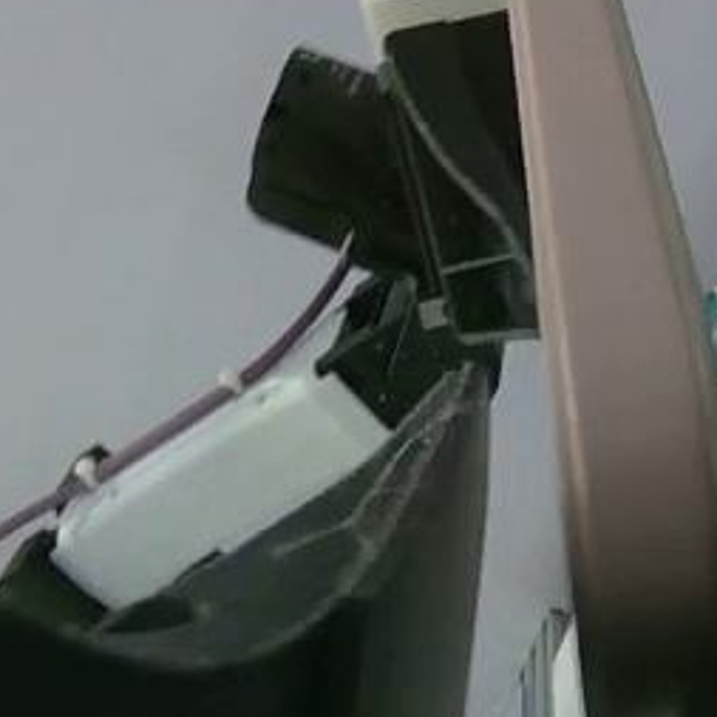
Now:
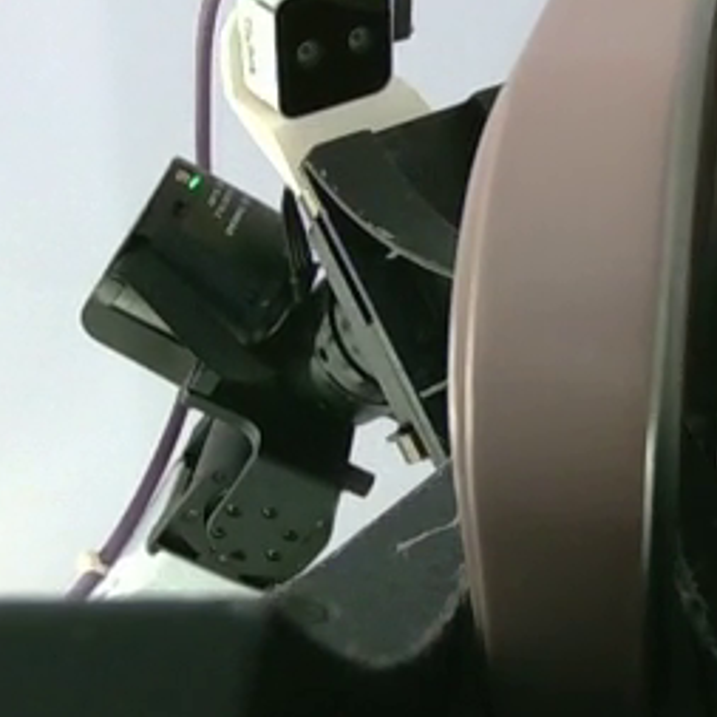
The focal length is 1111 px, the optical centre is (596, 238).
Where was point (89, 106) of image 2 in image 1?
out of view
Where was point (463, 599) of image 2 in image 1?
on the gripper
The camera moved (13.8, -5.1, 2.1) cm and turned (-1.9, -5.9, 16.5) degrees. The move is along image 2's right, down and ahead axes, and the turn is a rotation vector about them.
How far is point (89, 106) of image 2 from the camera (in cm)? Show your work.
In image 1: out of view, so can't triangulate
Estimated depth ≈ 79.7 cm
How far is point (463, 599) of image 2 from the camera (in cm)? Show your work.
In image 1: it moves with the camera, so can't triangulate
Estimated depth ≈ 7.3 cm
